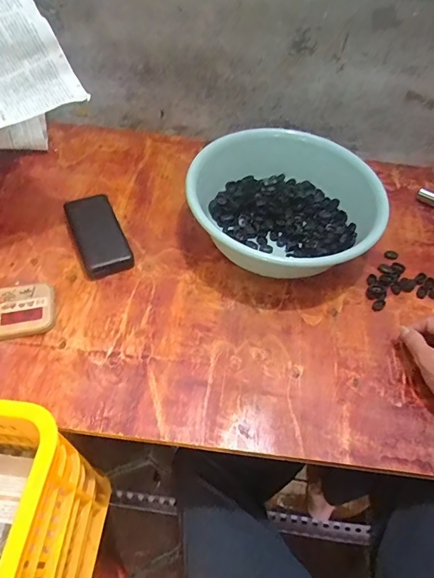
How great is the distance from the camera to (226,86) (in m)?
0.76

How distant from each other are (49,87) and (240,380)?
0.45m

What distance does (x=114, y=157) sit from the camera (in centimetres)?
78.8

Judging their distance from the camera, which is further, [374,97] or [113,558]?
[113,558]

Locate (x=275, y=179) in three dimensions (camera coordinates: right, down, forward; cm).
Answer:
(10.3, -19.5, 71.7)

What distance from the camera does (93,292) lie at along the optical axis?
0.59m

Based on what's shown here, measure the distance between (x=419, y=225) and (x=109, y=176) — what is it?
1.866 ft

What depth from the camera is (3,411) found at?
416 millimetres

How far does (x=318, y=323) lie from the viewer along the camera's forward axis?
58.4 cm

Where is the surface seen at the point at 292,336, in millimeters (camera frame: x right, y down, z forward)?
(106, 68, 569)

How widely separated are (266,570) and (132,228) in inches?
21.21

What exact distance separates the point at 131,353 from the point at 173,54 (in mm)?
516

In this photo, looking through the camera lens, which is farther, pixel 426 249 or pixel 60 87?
pixel 426 249

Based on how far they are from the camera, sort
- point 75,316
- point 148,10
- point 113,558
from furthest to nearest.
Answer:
point 113,558 → point 148,10 → point 75,316

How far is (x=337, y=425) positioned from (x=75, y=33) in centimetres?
76.0

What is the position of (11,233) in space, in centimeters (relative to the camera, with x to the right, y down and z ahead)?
(-33.1, -9.0, 65.1)

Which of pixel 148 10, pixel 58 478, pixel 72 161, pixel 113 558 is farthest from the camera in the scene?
pixel 113 558

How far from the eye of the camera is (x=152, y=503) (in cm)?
93.6

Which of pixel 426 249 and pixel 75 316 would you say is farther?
pixel 426 249

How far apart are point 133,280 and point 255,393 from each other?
0.811ft

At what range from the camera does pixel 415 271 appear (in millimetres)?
654

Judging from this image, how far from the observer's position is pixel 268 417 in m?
0.50

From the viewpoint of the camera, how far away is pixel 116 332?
1.823ft
